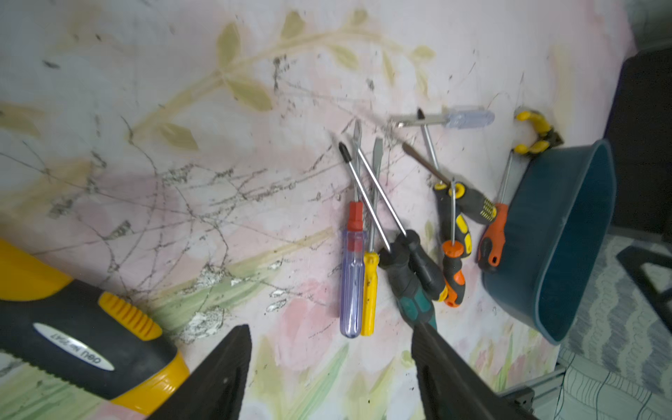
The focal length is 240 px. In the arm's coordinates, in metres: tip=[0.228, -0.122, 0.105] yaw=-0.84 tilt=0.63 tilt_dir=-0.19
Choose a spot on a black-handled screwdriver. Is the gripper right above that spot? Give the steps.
Black-handled screwdriver: at (428, 270)
Where the gripper would land: (270, 266)
Error right in the picture ≈ 0.146 m
Error up in the picture ≈ -0.022 m
Picture right, in the arm's axes = (cos(yaw), sin(yaw)) = (cos(-0.84), sin(-0.84)) = (0.667, -0.745)
Picture up, in the arm's axes = (-sin(yaw), cos(yaw)) = (0.745, 0.667)
Move = error right * picture right + error up * picture up = 0.146 * (0.667, -0.745) + (-0.022) * (0.745, 0.667) = (0.081, -0.123) m
Target = tip + move = (0.228, -0.122) + (0.081, -0.123) = (0.309, -0.245) m
Distance to move = sqrt(0.081^2 + (-0.123)^2) = 0.147 m
Lined up (within 0.02 m)? 0.147 >= 0.02, so no
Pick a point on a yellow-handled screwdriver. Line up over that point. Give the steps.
Yellow-handled screwdriver: at (372, 258)
Where the gripper would land: (270, 266)
Error right in the picture ≈ 0.086 m
Error up in the picture ≈ -0.005 m, ignoring height (the point only appears above the landing spot because of the viewpoint)
Picture right, in the arm's axes = (cos(yaw), sin(yaw)) = (cos(-0.84), sin(-0.84)) = (0.667, -0.745)
Picture up, in the arm's axes = (-sin(yaw), cos(yaw)) = (0.745, 0.667)
Move = error right * picture right + error up * picture up = 0.086 * (0.667, -0.745) + (-0.005) * (0.745, 0.667) = (0.054, -0.067) m
Target = tip + move = (0.228, -0.122) + (0.054, -0.067) = (0.282, -0.189) m
Distance to move = sqrt(0.054^2 + (-0.067)^2) = 0.086 m
Lined up before the move (within 0.02 m)? 0.086 >= 0.02, so no
